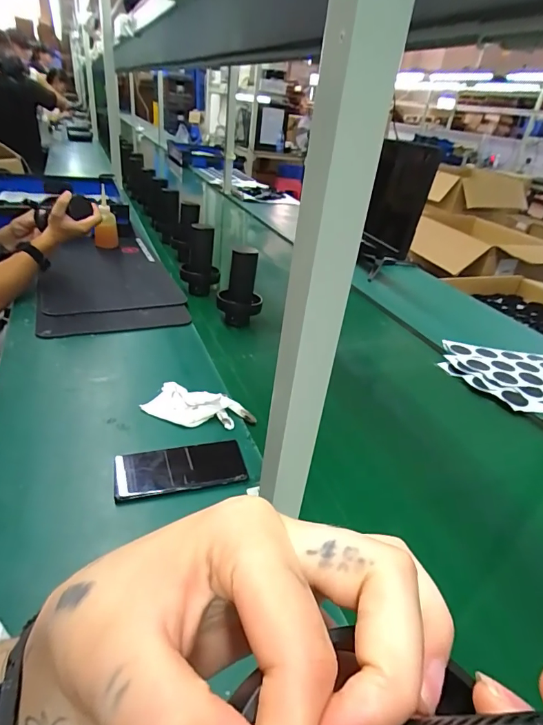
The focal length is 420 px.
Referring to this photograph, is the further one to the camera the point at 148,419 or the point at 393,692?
the point at 148,419

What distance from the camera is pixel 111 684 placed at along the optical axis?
9.6 centimetres

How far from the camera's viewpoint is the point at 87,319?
0.815 meters

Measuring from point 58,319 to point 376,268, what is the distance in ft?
3.035

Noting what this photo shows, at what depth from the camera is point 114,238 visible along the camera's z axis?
1138mm

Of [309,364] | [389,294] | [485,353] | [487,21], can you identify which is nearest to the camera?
[309,364]

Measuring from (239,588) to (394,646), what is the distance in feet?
0.136

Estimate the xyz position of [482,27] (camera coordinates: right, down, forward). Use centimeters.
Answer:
(33.7, -53.5, 67.0)

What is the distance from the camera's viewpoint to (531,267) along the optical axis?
168.8 cm

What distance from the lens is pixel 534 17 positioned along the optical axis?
59.9 cm

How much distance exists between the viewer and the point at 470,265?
5.625ft

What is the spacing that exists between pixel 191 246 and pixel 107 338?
45.7 cm

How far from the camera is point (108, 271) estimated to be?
101.9cm

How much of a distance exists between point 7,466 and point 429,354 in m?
0.768

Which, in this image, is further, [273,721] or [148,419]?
[148,419]

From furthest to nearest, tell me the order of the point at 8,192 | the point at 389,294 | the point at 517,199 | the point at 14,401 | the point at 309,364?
the point at 517,199
the point at 8,192
the point at 389,294
the point at 14,401
the point at 309,364

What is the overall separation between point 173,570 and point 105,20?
157.0cm

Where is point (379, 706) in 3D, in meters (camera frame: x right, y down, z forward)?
(0.025, 0.079, 0.096)

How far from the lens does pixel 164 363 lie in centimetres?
74.4

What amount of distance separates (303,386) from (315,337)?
0.177 feet

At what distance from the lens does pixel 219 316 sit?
93.2 centimetres

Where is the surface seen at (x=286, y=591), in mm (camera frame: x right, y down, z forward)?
(4, 62, 112)

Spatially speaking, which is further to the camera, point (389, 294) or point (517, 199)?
point (517, 199)
